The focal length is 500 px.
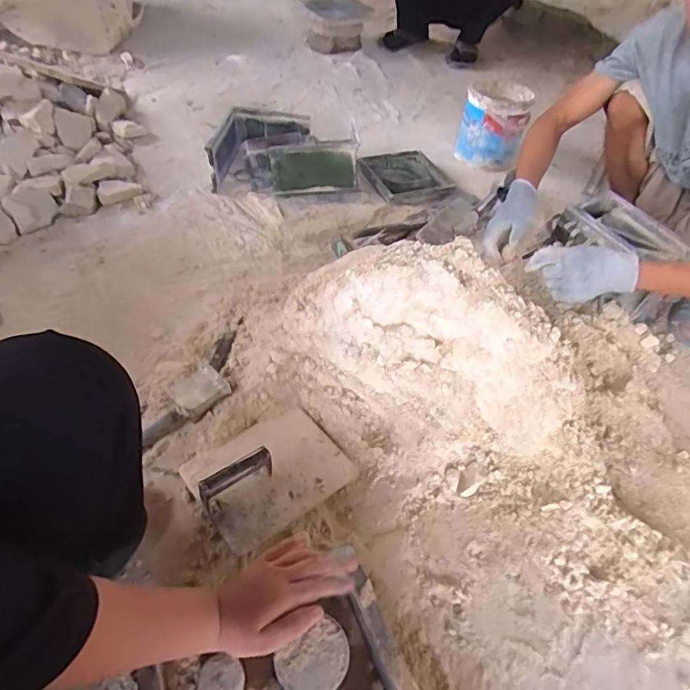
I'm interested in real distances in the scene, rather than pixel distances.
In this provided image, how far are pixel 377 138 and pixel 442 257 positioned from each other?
0.853m

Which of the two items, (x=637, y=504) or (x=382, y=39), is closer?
(x=637, y=504)

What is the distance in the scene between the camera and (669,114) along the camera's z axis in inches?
34.06

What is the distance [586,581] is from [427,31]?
6.737 feet

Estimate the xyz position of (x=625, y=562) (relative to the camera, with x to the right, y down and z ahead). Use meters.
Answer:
(0.390, 0.302, 0.688)

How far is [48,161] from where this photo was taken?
1138 millimetres

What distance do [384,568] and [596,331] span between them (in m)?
0.580

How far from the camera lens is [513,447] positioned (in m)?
0.768

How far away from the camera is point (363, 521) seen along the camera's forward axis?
692 mm

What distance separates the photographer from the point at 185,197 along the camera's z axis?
1.198 m

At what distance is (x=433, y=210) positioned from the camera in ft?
3.949

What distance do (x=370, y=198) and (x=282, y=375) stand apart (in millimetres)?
595

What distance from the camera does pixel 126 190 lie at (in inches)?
45.35

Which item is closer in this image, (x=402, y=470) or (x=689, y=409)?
(x=402, y=470)

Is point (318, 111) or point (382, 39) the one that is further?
point (382, 39)

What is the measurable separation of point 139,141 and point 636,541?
4.608 ft

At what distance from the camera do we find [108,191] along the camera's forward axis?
3.720ft

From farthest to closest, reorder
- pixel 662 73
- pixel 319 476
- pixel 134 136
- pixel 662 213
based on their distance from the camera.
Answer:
pixel 134 136 → pixel 662 213 → pixel 662 73 → pixel 319 476

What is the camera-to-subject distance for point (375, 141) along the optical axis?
1.455 meters

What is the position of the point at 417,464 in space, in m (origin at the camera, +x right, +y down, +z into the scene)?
(0.109, 0.181, 0.748)

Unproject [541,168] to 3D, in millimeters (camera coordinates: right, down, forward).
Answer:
(398, -358, 1003)

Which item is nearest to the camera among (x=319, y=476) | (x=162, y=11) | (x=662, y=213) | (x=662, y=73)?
(x=319, y=476)

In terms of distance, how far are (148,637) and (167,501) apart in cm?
31.7
